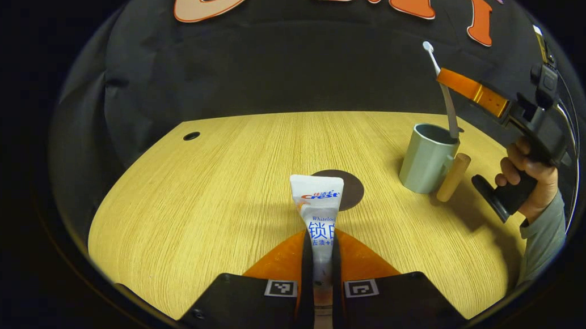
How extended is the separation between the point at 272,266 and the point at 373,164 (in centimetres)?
29.2

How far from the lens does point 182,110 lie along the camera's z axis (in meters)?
0.55

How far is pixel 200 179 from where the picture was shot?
324mm

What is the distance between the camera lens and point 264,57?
425mm

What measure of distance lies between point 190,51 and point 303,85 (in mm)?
393

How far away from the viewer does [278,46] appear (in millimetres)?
401

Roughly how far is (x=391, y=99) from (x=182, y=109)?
745 millimetres

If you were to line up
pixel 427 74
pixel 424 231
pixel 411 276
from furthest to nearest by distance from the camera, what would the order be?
pixel 427 74 → pixel 424 231 → pixel 411 276

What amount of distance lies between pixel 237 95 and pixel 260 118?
0.12m

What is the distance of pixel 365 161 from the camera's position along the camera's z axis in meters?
0.33

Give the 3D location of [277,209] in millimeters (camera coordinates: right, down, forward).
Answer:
(-24, 74, 255)

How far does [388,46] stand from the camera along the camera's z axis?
37.9cm

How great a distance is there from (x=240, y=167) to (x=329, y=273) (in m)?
0.29

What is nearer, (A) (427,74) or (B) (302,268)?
(B) (302,268)

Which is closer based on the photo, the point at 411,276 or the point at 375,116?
the point at 411,276

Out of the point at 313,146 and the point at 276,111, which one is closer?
the point at 313,146

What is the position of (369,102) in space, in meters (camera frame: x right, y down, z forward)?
(0.252, -0.236, 0.536)

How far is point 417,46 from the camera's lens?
353mm

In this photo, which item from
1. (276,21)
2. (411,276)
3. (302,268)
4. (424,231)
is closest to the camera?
(411,276)

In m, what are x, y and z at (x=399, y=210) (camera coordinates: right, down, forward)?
(0.151, 0.080, 0.223)

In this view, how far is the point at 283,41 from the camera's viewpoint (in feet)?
1.28

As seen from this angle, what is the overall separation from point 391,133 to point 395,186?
0.22 meters

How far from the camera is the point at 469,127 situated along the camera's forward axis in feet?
1.43
